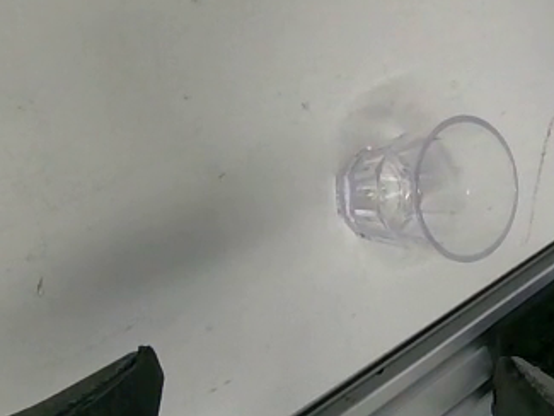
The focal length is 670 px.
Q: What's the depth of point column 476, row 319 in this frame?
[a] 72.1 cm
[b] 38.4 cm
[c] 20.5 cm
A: b
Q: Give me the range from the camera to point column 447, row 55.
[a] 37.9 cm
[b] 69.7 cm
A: a
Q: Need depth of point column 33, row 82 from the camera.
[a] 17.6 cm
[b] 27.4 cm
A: b
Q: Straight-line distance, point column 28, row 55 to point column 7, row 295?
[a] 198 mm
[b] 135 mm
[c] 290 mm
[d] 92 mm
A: d
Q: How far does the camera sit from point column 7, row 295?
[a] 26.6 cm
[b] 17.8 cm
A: a
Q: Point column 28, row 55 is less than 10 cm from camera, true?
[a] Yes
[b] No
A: b
